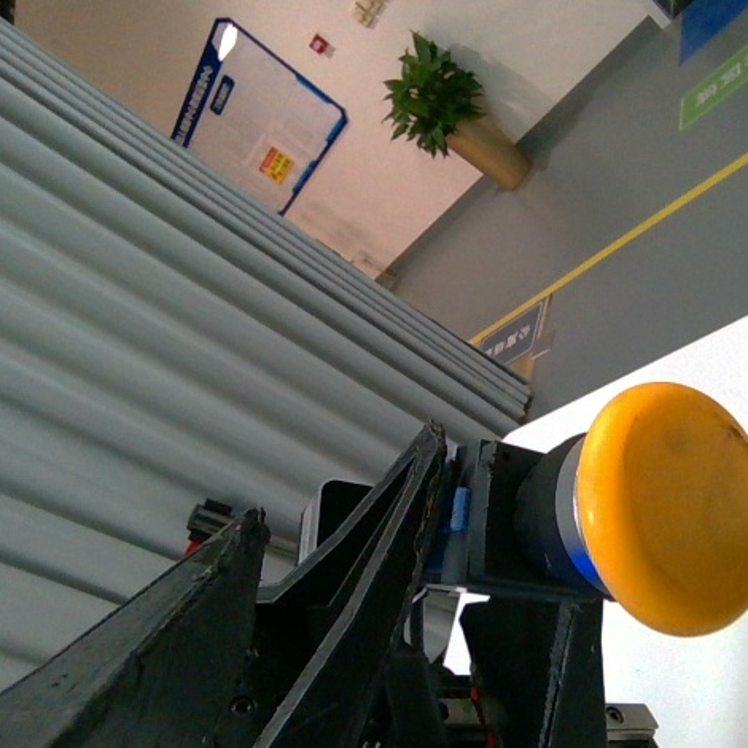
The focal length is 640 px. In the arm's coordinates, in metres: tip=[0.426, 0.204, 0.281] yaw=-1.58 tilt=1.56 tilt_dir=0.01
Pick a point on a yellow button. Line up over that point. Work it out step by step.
Yellow button: pixel (678, 510)
Spot straight below the gripper: (552, 553)
Error right in the image ≈ 0.021 m
Error up in the image ≈ -0.006 m (measured parallel to the ground, though from here the point appears above the landing spot)
Image right, in the arm's axes = (cos(yaw), sin(yaw)) = (cos(-1.58), sin(-1.58)) = (-0.009, -1.000)
Image up, in the arm's axes = (-sin(yaw), cos(yaw)) = (1.000, -0.009)
Move = error right · image right + error up · image up = 0.021 · (-0.009, -1.000) + (-0.006) · (1.000, -0.009) = (-0.006, -0.021) m
Goal = tip + move = (0.426, 0.204) + (-0.006, -0.021) = (0.420, 0.183) m
Distance to move = √((-0.006)² + (-0.021)²) = 0.022 m
Lined up already (within 0.02 m)? 0.022 ≥ 0.02, so no
